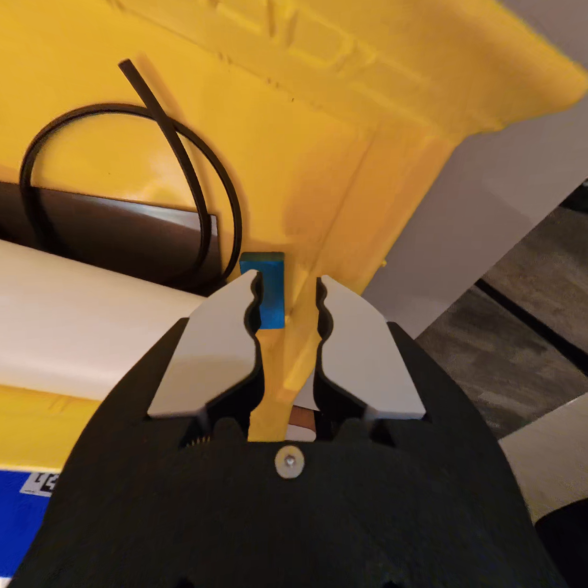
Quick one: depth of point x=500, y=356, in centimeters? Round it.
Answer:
140 centimeters
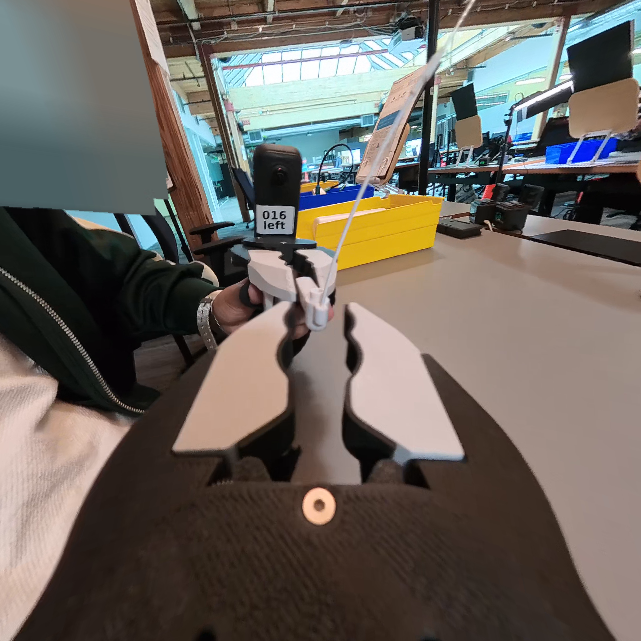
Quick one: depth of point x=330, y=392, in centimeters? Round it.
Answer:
27 centimeters
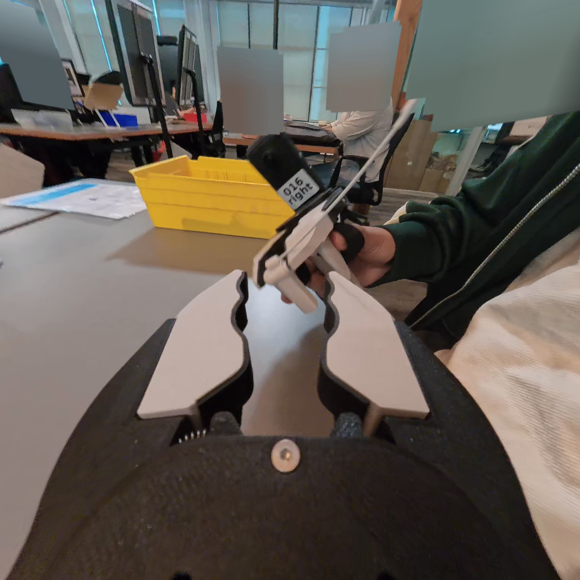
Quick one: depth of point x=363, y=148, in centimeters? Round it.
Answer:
183 centimeters
